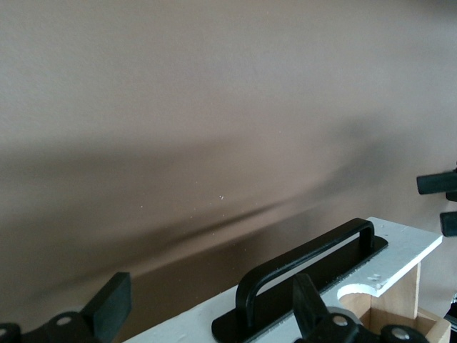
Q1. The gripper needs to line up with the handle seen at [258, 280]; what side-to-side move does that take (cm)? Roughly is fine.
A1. 3 cm to the right.

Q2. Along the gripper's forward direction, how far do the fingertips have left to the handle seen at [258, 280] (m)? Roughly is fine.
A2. Around 0.03 m forward.

